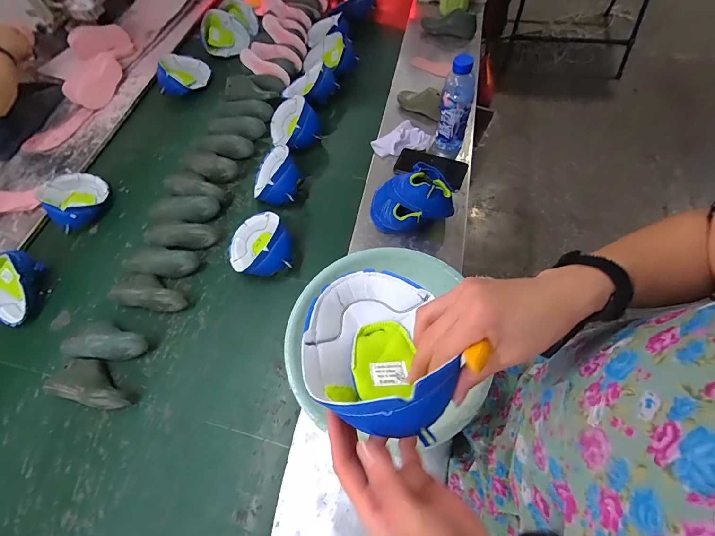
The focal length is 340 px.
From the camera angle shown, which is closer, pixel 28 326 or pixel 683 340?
pixel 683 340

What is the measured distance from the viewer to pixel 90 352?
660 mm

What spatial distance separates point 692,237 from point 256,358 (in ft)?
2.100

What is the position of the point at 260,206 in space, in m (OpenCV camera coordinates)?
(-0.237, -0.150, 0.823)

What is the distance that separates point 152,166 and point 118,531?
2.674 ft

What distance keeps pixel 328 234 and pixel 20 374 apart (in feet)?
2.239

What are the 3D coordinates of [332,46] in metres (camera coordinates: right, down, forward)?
(-0.074, -0.664, 1.010)

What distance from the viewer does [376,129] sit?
0.939m

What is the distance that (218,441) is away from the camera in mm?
593

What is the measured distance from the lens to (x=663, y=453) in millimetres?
174

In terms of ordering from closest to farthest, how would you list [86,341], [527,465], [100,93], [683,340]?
[683,340]
[527,465]
[86,341]
[100,93]

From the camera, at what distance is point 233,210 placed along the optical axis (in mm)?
838

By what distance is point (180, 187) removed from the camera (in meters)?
0.820

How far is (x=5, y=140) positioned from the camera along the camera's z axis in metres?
0.916

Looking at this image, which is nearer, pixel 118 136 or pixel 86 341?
pixel 86 341

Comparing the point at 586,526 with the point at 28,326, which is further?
the point at 28,326

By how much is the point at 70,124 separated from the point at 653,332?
1.352 meters

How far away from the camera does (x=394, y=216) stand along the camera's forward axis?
69.7cm

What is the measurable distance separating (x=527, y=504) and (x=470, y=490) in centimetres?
16.4

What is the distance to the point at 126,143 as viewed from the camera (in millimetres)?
968

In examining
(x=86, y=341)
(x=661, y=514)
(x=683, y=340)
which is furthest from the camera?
(x=86, y=341)

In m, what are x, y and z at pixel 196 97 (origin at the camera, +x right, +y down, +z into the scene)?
(-0.493, -0.522, 1.034)

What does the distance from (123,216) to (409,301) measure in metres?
0.833
